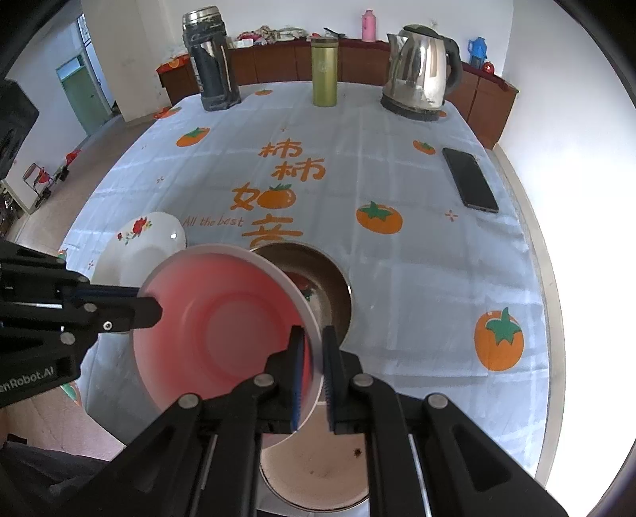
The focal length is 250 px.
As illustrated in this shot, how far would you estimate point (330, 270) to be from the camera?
21.5 cm

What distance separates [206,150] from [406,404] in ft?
1.741

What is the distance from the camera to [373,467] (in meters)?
0.045

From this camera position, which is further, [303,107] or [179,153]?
[303,107]

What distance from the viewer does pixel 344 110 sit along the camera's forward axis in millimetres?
478

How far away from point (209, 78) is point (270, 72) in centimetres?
181.8

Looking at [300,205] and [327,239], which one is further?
[300,205]

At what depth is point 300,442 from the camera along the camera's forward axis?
19.4cm

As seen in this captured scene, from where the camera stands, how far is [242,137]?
437 mm

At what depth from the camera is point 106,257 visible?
0.872 ft

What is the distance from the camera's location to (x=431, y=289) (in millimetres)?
261

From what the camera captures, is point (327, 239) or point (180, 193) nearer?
point (327, 239)

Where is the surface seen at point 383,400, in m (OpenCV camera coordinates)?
(0.023, 0.040, 0.067)

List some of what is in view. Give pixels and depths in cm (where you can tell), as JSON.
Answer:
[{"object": "steel kettle", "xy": [421, 72]}, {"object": "beige-lined metal bowl", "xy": [318, 469], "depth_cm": 17.8}, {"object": "black phone", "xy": [469, 179], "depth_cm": 34.4}, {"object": "green flask", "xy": [324, 72], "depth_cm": 41.3}, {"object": "dark thermos", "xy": [211, 60]}, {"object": "steel bowl", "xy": [330, 278], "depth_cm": 21.5}]

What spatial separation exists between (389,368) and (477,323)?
0.411 feet

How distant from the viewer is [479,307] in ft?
0.803

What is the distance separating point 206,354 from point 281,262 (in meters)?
0.114

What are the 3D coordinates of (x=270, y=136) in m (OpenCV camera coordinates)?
(-0.082, -0.273, 0.430)
